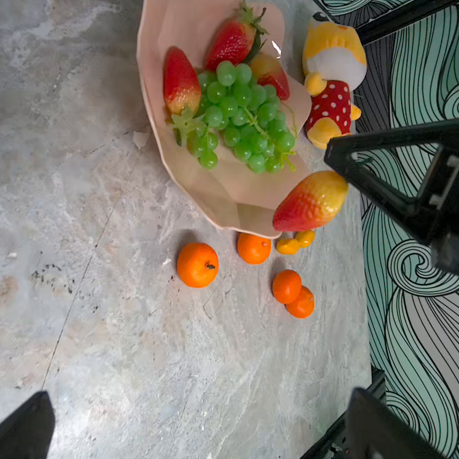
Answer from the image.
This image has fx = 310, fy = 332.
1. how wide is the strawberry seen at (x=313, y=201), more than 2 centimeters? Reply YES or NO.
YES
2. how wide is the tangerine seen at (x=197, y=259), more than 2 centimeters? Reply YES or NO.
YES
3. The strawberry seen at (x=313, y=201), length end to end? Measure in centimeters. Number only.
5
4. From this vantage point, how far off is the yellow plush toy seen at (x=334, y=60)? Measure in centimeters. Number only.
47
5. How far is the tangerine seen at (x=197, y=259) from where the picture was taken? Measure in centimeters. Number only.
29
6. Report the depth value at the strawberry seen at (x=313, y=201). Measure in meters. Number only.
0.21
